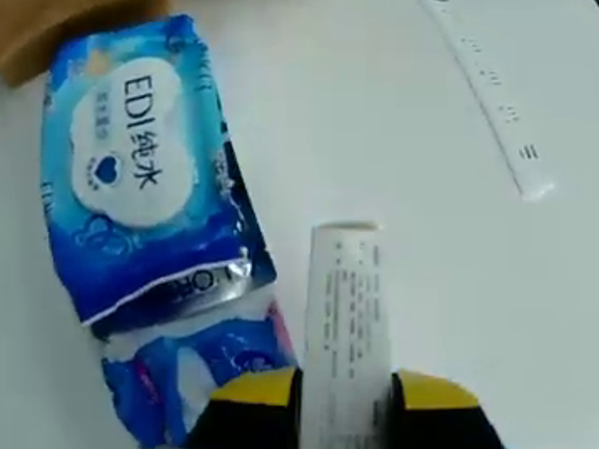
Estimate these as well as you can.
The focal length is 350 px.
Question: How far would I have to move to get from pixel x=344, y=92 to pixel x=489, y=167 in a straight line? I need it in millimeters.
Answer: 136

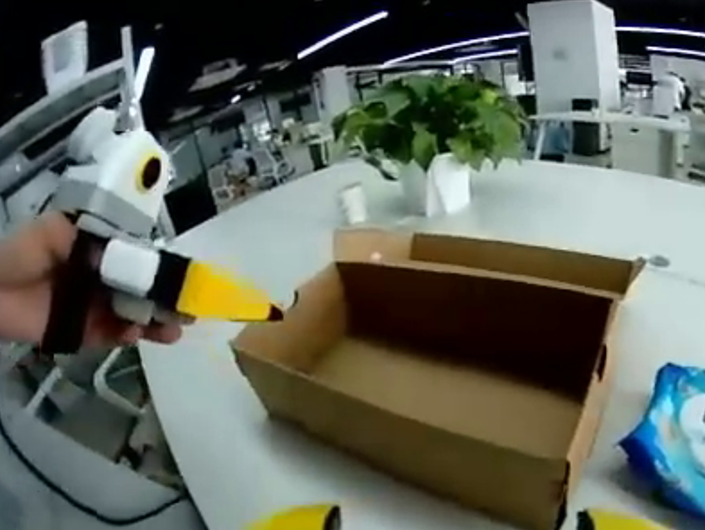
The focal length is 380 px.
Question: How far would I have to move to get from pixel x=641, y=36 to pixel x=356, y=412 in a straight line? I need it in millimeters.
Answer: 6836

